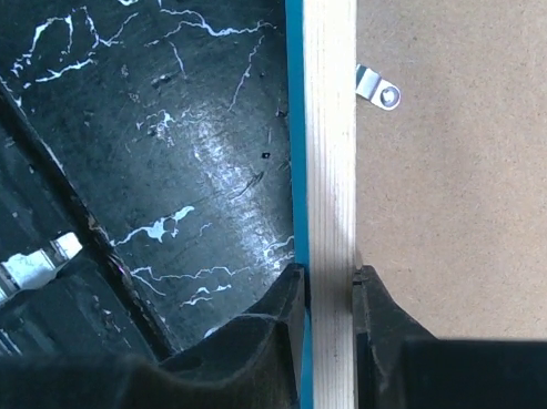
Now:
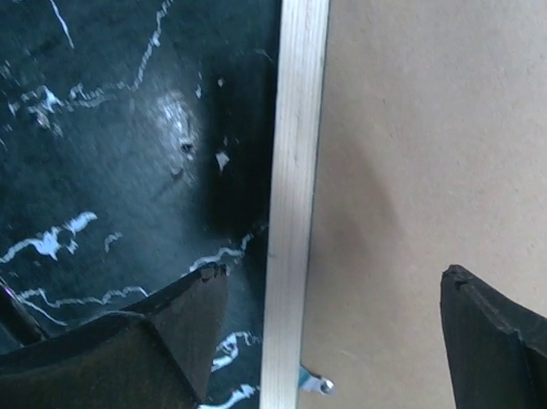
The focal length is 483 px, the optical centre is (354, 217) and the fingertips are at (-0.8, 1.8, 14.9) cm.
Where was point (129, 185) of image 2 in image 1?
[221, 184]
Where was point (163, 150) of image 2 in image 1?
[249, 156]
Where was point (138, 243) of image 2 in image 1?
[225, 229]
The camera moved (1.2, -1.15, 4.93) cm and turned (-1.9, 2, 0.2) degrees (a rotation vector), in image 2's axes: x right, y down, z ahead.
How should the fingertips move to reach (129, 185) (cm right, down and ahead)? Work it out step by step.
In image 1: (221, 184)
Lens distortion: small
Without the rotation = (221, 184) rotated by (1.9, -2, -0.2) degrees = (202, 168)
Disparity in x = 202 - 129 = 73 px
Pixels from centre = 202 - 354 = -152 px
Depth = (focal length * move right - pixels from centre * move ahead) / disparity = (483 * 1.2 - (-152) * 4.93) / 73 = (579.6 - (-749.36)) / 73 = 1328.96 / 73 = 18.2 cm
Right of the camera = (x - centre x) * depth / focal length = (129 - 354) * 18.2 / 483 = -8.5 cm
Down from the camera = (y - centre y) * depth / focal length = (185 - 217) * 18.2 / 483 = -1.2 cm
Offset = (right, down, depth) - fingertips = (-8.5, -1.2, 18.2) - (-0.8, 1.8, 14.9) = (-7.7, -3.0, 3.3) cm
Between the fingers? no
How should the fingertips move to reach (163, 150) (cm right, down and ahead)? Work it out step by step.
In image 1: (249, 156)
Lens distortion: small
Without the rotation = (249, 156) rotated by (1.9, -2, -0.2) degrees = (230, 139)
Disparity in x = 230 - 163 = 67 px
Pixels from centre = 230 - 354 = -124 px
Depth = (focal length * move right - pixels from centre * move ahead) / disparity = (483 * 1.2 - (-124) * 4.93) / 67 = (579.6 - (-611.32)) / 67 = 1190.92 / 67 = 17.8 cm
Right of the camera = (x - centre x) * depth / focal length = (163 - 354) * 17.8 / 483 = -7.0 cm
Down from the camera = (y - centre y) * depth / focal length = (150 - 217) * 17.8 / 483 = -2.5 cm
Offset = (right, down, depth) - fingertips = (-7.0, -2.5, 17.8) - (-0.8, 1.8, 14.9) = (-6.2, -4.3, 2.9) cm
Between the fingers? no
